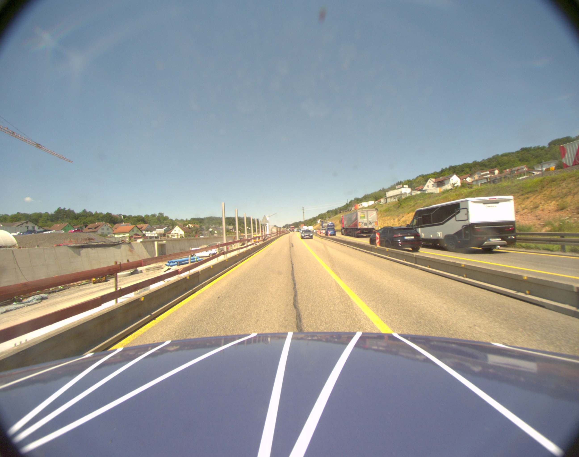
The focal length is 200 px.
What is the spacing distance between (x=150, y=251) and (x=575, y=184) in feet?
179

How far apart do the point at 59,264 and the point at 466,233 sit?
1520 inches

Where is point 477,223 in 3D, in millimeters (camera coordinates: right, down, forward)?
(8465, -343, 9217)

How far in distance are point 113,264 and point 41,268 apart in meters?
8.82

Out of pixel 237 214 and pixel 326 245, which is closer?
pixel 326 245

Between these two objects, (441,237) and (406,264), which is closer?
(406,264)

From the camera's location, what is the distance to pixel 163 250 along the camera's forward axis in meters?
43.9

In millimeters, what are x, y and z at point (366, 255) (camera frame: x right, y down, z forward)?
(4345, 1410, 11733)

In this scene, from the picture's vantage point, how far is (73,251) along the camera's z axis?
84.9 ft

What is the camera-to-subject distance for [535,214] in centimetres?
1498

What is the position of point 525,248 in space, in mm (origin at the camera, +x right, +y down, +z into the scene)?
(10404, 762, 9019)

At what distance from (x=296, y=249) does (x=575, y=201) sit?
62.3ft

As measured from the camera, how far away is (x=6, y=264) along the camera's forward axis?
773 inches

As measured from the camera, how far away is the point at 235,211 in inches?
976

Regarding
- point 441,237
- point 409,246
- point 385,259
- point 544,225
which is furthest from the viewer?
point 544,225

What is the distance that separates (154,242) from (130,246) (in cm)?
609

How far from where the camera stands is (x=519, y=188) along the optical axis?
1888 centimetres

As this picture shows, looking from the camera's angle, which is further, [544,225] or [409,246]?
[544,225]

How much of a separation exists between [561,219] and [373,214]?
1477 centimetres

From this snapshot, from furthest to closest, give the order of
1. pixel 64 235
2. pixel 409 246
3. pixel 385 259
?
pixel 64 235, pixel 409 246, pixel 385 259

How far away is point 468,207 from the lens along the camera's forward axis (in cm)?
968

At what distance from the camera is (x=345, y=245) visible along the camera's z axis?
1690 centimetres

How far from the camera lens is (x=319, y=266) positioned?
876 centimetres
